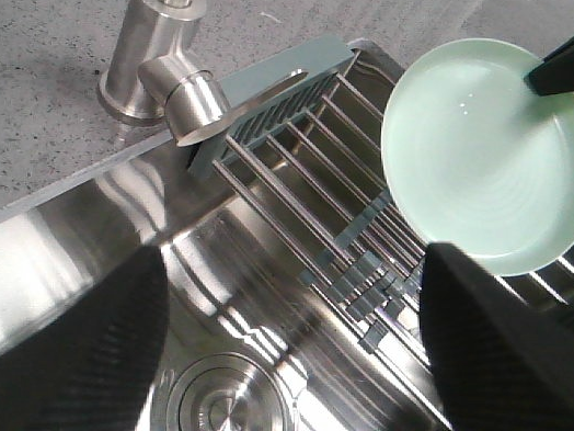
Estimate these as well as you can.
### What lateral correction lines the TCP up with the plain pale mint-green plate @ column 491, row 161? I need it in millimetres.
Estimate: 160 millimetres right.

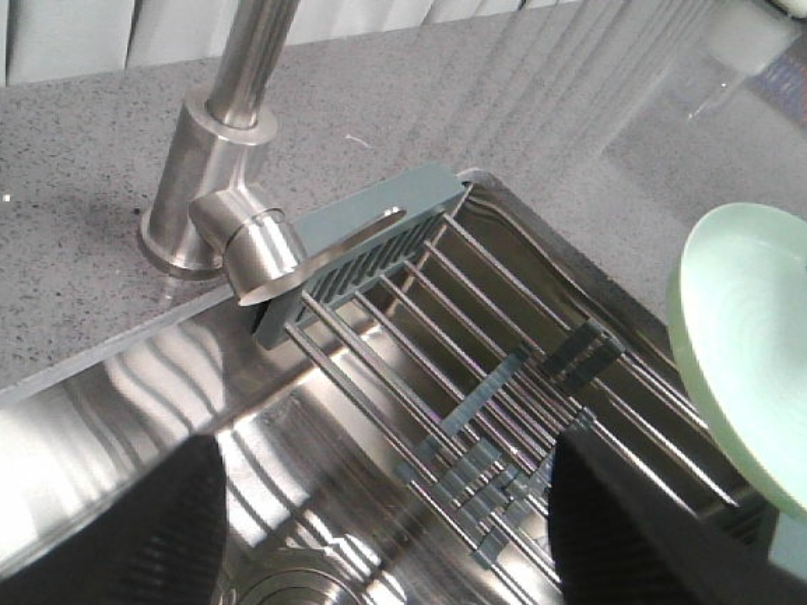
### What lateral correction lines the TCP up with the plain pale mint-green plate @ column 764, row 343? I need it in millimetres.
Estimate: 216 millimetres right.

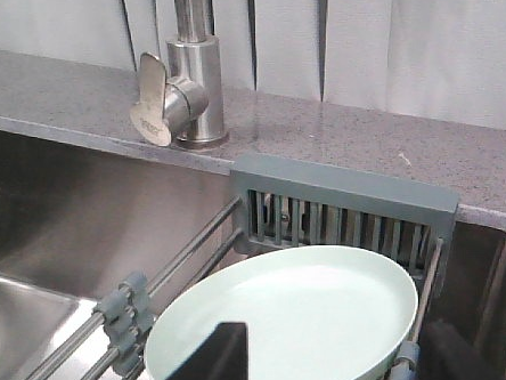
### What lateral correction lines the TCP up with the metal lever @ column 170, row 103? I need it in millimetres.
Estimate: 127 millimetres left.

